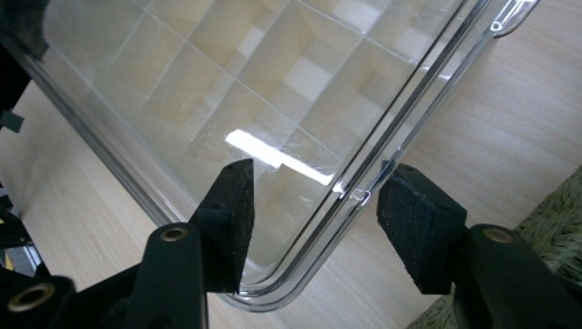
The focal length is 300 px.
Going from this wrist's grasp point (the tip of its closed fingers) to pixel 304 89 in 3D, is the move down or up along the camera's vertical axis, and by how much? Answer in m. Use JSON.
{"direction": "up", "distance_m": 0.064}

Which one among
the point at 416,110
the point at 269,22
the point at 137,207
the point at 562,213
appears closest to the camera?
the point at 416,110

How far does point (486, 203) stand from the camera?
178mm

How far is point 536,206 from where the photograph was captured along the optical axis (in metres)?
0.169

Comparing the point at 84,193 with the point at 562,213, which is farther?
the point at 84,193

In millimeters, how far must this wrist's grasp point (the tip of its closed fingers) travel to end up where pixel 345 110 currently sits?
117

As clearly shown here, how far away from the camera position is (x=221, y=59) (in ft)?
0.850

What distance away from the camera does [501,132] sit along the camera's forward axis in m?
0.182

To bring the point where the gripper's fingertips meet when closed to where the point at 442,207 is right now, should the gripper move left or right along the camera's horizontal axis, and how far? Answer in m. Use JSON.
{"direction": "right", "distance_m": 0.027}

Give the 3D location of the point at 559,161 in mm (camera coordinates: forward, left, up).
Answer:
(167, -152, 2)

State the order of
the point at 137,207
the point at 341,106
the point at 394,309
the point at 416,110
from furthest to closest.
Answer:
the point at 137,207 > the point at 341,106 > the point at 394,309 > the point at 416,110

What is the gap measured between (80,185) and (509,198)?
385 mm

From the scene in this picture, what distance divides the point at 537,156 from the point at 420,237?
15.1cm

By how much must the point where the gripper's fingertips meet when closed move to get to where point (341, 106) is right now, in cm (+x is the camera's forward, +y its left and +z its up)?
(10.5, -2.8, 4.9)

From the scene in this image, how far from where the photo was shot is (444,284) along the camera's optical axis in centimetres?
7.2

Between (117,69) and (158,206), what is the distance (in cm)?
19.0

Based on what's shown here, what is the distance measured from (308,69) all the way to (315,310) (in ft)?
0.586

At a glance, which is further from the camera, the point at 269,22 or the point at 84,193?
the point at 84,193

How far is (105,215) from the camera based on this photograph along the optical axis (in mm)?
299

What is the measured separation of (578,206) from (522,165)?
32 millimetres

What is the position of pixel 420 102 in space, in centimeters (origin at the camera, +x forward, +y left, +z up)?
(9.7, -4.2, 2.0)

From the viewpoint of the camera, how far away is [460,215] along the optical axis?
68 mm

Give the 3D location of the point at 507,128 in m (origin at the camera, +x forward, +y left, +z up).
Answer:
(0.181, -0.133, 0.022)

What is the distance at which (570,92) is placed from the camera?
171mm

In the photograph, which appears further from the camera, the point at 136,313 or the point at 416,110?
the point at 416,110

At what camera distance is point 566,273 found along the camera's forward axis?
15.6 cm

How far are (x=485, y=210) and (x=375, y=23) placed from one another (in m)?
0.145
